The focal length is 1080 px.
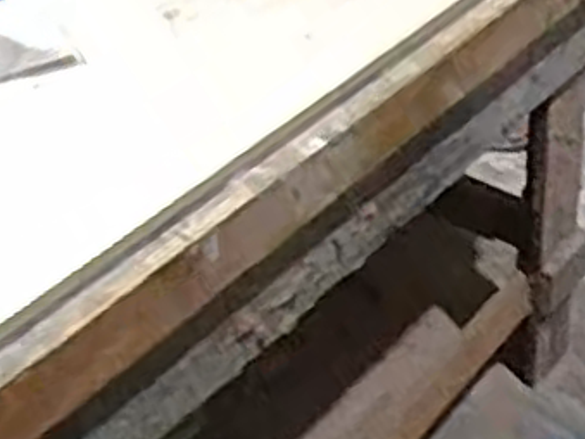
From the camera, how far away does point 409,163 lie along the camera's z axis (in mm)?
1034

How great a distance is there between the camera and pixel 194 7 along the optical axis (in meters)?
1.030

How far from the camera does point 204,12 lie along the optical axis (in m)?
1.036

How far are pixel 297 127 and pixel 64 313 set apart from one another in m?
0.251

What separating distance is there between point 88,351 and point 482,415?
90.4cm

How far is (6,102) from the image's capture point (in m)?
0.950

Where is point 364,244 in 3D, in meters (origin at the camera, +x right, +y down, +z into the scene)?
(0.069, 0.024, 1.030)

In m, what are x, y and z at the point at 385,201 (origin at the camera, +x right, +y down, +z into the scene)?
(0.089, -0.017, 1.027)

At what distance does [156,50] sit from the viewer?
1.013 meters

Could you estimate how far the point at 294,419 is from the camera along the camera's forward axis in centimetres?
170.4

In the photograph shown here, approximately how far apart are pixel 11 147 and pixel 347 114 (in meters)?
0.317

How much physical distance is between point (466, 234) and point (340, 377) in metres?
0.336

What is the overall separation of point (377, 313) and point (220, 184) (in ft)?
3.226

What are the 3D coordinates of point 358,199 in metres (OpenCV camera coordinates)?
(0.060, -0.018, 0.980)

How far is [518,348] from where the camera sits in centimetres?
159.0

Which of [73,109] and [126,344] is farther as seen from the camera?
[73,109]

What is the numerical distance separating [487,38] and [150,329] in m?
0.441

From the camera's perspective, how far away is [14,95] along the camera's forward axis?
0.950m

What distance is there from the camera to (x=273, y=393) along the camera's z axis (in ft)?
5.460
